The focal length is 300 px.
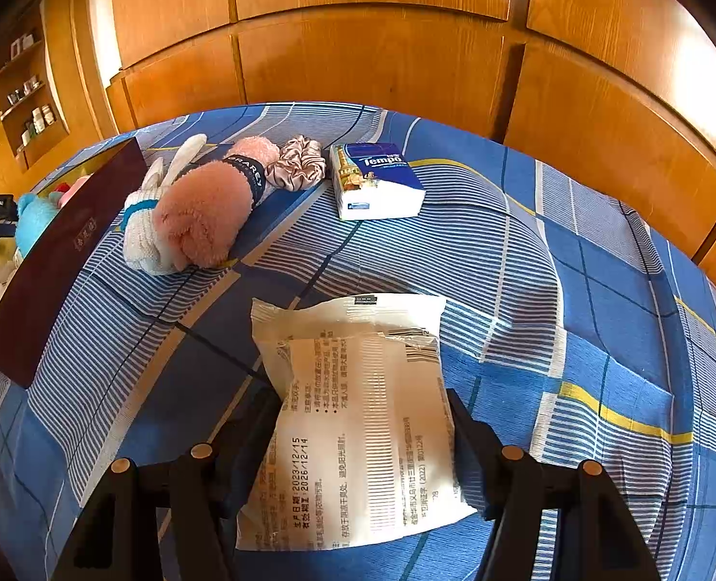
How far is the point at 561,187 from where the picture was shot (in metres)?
0.230

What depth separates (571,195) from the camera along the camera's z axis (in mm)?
226

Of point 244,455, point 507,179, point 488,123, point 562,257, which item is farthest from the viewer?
point 488,123

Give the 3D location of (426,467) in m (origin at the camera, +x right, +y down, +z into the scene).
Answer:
(0.022, 0.055, 0.080)

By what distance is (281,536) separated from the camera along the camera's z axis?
2.52 inches

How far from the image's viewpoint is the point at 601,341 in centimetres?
13.4

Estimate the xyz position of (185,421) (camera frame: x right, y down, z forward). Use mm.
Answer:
(-74, 54, 102)

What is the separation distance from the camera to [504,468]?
0.205 ft

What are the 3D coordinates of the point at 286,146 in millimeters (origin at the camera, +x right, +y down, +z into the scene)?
(-55, -113, 208)

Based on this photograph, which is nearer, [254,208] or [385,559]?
[385,559]

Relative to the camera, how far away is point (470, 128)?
12.19 inches

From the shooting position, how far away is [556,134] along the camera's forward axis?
0.258 m

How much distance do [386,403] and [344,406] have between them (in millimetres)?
14

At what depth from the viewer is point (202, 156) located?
26.5cm

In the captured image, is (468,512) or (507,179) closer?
(468,512)

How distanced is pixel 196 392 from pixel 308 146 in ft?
0.626

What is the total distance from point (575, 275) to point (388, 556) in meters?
0.201

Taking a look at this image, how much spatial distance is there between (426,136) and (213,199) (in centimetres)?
19.8

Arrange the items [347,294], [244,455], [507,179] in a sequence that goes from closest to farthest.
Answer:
[244,455]
[347,294]
[507,179]

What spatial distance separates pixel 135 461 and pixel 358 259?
15.4 cm

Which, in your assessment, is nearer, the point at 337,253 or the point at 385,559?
the point at 385,559

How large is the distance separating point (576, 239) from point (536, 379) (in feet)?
0.487

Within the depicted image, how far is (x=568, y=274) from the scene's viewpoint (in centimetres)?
16.8
